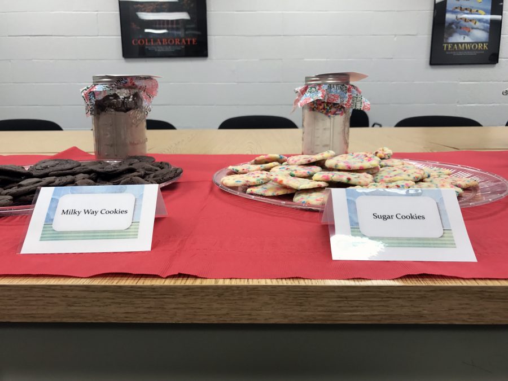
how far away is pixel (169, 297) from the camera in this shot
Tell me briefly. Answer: The camera is 58.3 centimeters from pixel (169, 297).
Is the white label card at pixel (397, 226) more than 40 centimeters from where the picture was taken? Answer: yes
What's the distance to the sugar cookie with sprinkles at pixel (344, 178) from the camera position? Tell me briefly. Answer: About 74.7 centimeters from the camera.
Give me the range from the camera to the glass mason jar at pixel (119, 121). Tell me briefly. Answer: About 99.2 centimeters from the camera.
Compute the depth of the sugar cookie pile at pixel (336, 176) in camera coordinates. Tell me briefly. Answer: About 75.0 centimeters.
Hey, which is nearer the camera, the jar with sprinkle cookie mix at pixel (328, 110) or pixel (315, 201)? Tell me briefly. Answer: Pixel (315, 201) sits closer.
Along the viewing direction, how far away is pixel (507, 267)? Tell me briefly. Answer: 59.9 centimeters or so.
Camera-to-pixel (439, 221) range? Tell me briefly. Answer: About 62.2 centimeters from the camera.
